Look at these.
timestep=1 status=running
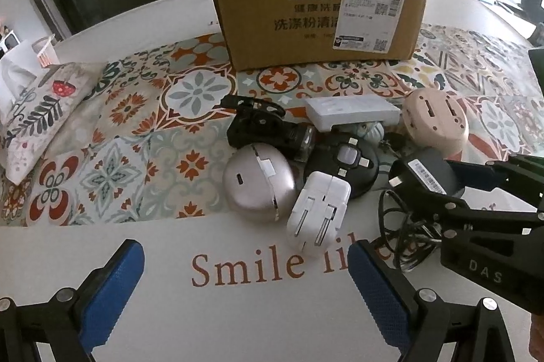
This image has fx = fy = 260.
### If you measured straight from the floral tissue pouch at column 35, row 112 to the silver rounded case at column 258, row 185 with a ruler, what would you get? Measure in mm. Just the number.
316

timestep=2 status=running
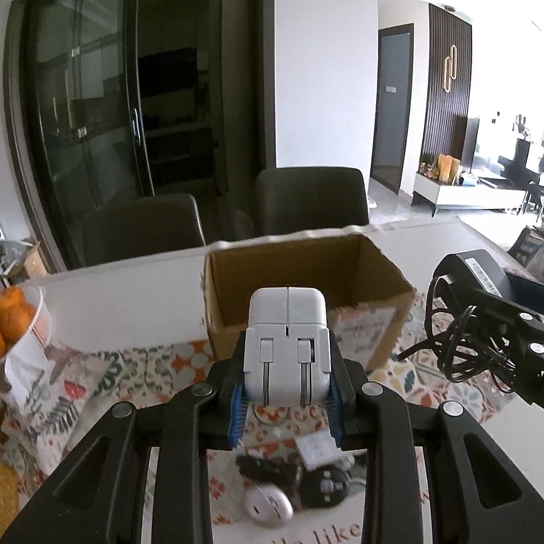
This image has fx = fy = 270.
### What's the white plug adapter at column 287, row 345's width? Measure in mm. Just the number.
30

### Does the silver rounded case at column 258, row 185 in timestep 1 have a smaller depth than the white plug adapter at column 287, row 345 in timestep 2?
no

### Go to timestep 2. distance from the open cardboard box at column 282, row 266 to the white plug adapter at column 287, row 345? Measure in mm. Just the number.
321

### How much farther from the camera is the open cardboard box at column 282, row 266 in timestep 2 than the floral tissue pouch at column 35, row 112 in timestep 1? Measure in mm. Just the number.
157

